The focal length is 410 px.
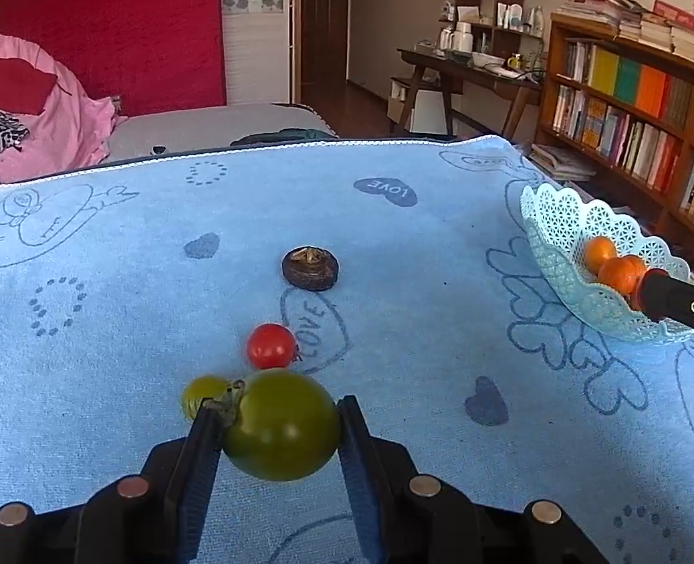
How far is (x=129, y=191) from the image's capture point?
40.1 centimetres

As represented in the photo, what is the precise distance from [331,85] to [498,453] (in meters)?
5.228

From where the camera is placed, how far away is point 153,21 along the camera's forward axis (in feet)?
7.434

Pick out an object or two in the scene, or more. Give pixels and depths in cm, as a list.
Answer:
- round green tomato (281, 424): 9.8 cm

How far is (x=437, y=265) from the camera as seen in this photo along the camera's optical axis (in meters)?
0.349

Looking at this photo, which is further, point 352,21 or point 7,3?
point 352,21

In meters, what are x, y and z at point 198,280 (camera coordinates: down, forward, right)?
(-0.002, 0.297, -0.111)

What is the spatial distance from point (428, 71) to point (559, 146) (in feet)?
4.602

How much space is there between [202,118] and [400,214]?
6.083 feet

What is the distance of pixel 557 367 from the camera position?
267 mm

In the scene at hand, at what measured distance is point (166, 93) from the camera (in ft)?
8.449

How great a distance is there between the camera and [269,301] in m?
0.291

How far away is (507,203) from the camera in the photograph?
45.2 centimetres

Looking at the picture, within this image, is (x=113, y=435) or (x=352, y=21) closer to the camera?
(x=113, y=435)

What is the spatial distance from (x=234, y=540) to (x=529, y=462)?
169mm

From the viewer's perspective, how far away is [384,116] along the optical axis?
3682 mm

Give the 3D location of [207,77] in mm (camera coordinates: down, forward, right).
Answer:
(-1526, 2639, -964)

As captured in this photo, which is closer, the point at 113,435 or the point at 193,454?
the point at 193,454
